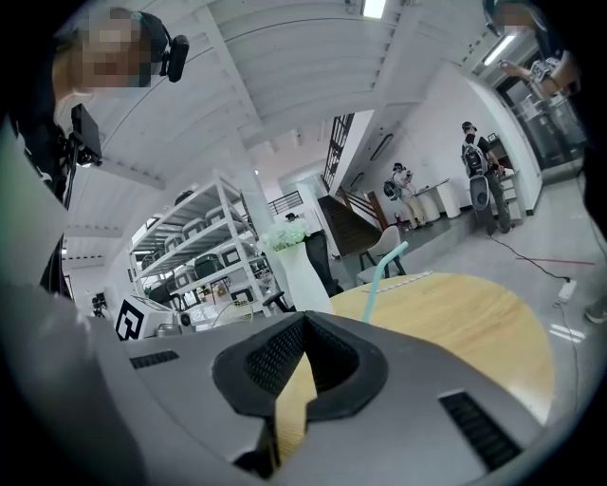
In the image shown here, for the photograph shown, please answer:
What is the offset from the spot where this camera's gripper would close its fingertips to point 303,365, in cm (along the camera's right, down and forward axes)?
(0.4, 20.3, 13.1)

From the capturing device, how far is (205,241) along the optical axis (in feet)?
4.805

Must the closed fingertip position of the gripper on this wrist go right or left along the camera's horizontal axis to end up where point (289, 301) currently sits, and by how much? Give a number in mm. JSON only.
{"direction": "left", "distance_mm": 179}

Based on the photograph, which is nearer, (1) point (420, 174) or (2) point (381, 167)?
(1) point (420, 174)

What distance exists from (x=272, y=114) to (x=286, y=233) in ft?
7.855

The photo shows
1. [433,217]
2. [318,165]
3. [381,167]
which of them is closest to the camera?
[433,217]

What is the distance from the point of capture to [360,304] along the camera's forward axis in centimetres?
40.2

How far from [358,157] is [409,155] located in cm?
141.7

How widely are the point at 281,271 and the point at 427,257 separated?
2.047m

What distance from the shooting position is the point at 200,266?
1.378 m

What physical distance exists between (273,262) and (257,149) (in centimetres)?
759.6

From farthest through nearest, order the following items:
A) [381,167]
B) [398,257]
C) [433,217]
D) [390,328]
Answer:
[381,167], [433,217], [398,257], [390,328]

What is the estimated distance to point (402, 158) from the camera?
313.8cm

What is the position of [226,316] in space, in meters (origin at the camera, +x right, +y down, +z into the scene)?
(-0.765, 0.737, 1.187)

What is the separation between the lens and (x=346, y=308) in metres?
0.413

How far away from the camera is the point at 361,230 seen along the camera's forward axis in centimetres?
430.3

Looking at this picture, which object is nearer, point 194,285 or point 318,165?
point 194,285

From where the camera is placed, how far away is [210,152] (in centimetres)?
178.3

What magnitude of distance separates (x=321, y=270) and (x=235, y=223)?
1010mm

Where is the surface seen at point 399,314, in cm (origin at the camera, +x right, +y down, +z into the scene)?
(21.8, 17.1, 27.3)

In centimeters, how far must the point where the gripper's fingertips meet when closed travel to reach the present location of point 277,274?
160.9

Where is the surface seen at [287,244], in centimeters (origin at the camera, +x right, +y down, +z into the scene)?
(-4.2, 0.9, 34.1)

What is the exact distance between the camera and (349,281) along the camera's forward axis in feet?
6.791

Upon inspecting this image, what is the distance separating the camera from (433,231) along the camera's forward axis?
2.125 meters

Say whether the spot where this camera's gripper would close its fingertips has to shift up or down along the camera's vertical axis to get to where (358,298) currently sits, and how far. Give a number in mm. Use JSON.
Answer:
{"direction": "down", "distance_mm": 141}

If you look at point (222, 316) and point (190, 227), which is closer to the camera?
point (222, 316)

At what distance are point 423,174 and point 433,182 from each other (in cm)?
35.8
